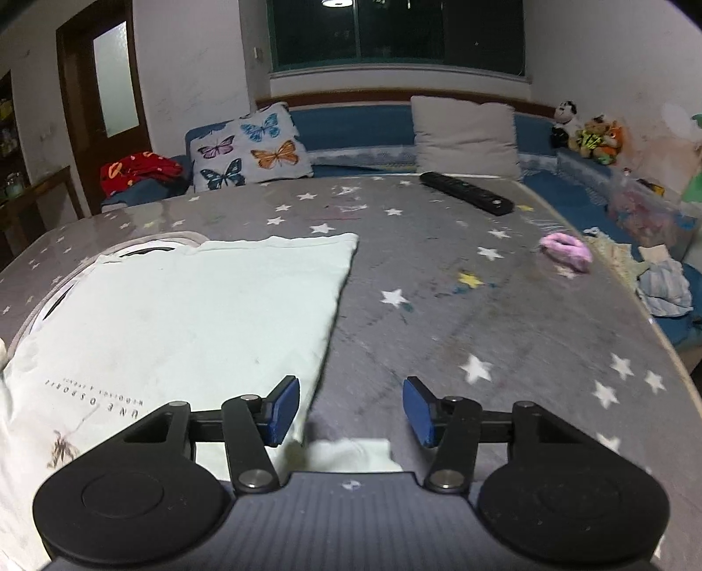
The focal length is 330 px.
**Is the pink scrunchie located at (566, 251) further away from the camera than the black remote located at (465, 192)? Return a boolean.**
false

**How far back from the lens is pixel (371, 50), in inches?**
I'd say 76.1 inches.

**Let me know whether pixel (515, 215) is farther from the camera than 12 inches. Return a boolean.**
true

